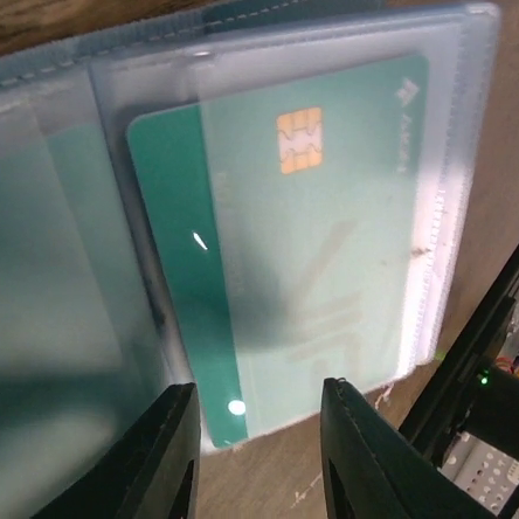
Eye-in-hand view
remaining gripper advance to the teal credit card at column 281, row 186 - 0.7 centimetres.
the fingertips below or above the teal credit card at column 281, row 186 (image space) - Below.
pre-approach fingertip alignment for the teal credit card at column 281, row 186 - Right 0.3 centimetres; up 4.6 centimetres.
